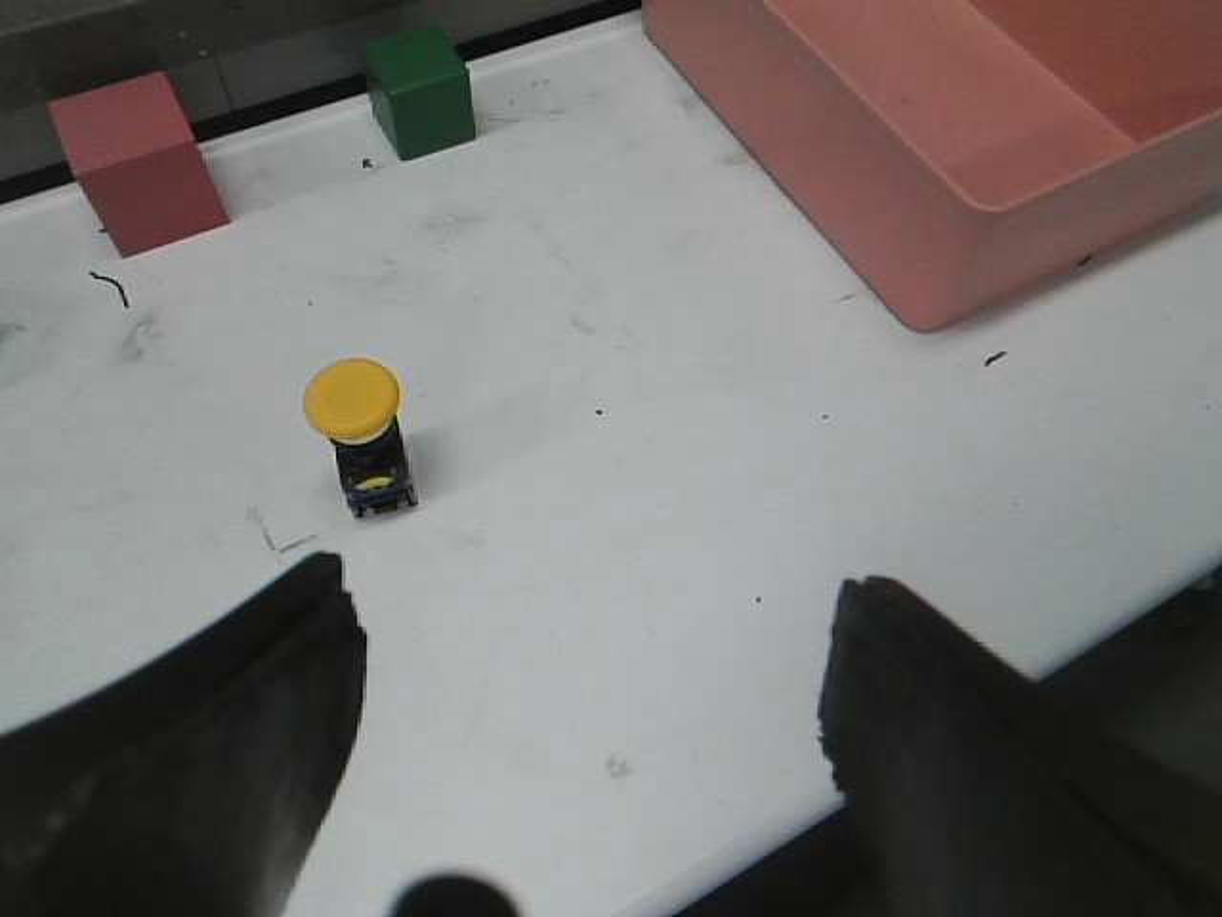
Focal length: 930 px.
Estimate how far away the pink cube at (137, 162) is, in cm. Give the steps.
Real span ≈ 5.6 cm
Edges: (82, 186), (193, 140)
Span in pixels = √((193 - 82)² + (186 - 140)²) = 120 px
Distance from the camera = focal length · real span / span in pixels = 930 · 5.6 / 120 = 43.4 cm
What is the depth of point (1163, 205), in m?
0.511
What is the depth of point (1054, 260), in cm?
49.3
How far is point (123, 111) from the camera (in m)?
0.477
